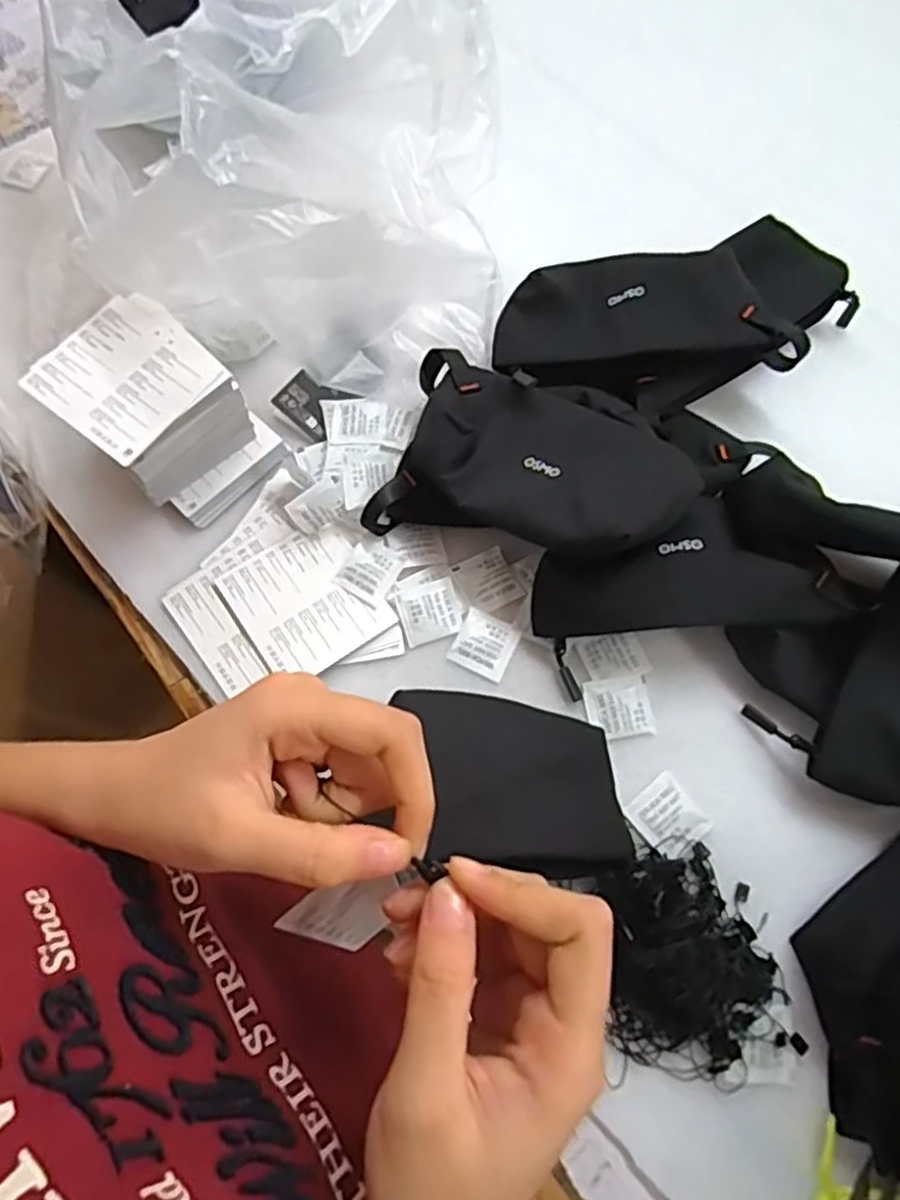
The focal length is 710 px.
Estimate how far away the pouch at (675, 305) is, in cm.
53.6
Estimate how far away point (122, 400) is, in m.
0.454
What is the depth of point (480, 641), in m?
0.480
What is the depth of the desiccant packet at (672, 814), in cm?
44.0
